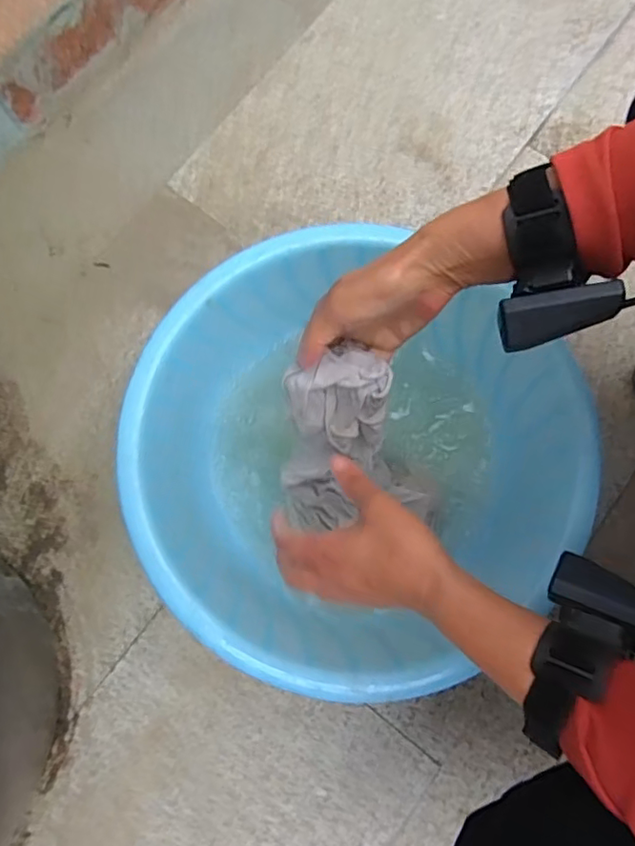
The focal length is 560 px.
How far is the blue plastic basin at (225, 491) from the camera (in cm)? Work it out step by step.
Endpoints: (117, 463), (601, 463)
Actual size ~ 44.2 cm
Apparent size = 601 - 117 = 484 px
Depth = focal length * actual size / apparent size = 560 * 44.2 / 484 = 51.1 cm
